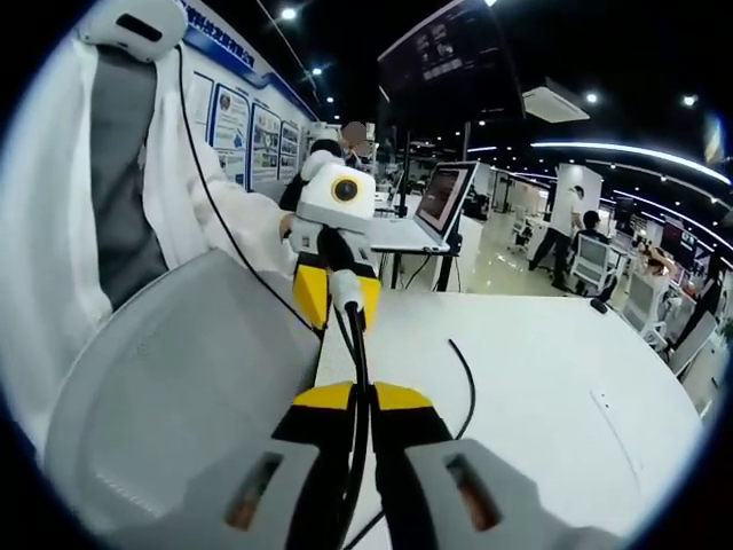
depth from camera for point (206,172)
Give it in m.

0.285 metres

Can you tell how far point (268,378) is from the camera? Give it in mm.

287 millimetres

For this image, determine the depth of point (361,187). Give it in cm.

22.5 centimetres

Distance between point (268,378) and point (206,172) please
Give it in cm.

31.8 centimetres

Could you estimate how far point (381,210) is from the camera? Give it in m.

1.421 metres

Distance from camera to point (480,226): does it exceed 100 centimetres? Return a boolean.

true

